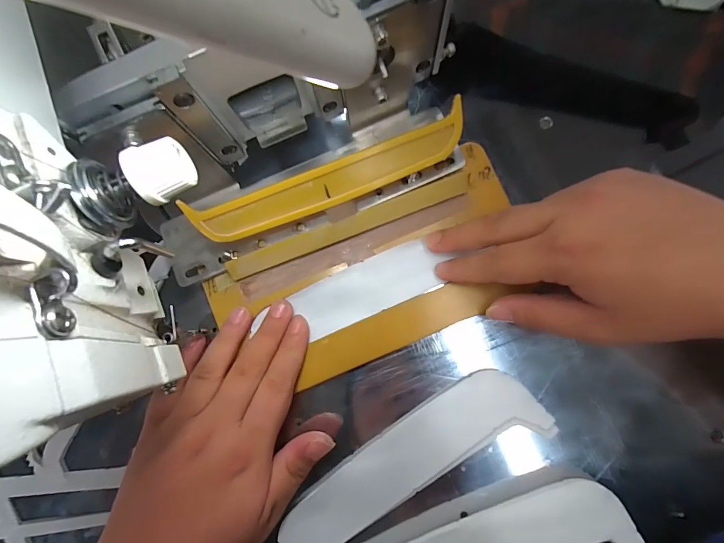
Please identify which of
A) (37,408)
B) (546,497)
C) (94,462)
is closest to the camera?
(37,408)

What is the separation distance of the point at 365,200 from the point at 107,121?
0.490 feet

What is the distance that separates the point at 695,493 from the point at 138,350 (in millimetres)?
352

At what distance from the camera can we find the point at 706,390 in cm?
23.6

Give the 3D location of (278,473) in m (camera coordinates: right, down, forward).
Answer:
(-0.052, 0.125, 0.218)

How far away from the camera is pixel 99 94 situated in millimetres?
167

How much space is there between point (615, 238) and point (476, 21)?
0.17 m

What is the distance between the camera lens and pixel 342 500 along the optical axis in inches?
9.14

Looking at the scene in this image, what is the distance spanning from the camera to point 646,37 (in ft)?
0.79

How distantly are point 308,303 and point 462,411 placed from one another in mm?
129

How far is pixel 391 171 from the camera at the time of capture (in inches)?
9.30

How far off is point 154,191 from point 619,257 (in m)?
0.20

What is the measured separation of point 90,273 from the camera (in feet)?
0.39

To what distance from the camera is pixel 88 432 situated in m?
0.26

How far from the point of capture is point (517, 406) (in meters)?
0.24

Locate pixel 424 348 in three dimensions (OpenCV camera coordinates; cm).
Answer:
(4.4, 5.5, 25.1)

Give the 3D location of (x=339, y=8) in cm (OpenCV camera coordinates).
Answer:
(-0.5, -6.3, 8.5)

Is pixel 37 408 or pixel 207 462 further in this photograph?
pixel 207 462

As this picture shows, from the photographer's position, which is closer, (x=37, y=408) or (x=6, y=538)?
(x=37, y=408)

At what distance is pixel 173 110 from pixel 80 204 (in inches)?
3.42

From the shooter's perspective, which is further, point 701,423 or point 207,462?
point 701,423

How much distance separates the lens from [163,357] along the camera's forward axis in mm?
158

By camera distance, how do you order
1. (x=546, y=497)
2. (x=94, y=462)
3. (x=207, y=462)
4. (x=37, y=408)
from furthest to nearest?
(x=94, y=462) → (x=546, y=497) → (x=207, y=462) → (x=37, y=408)
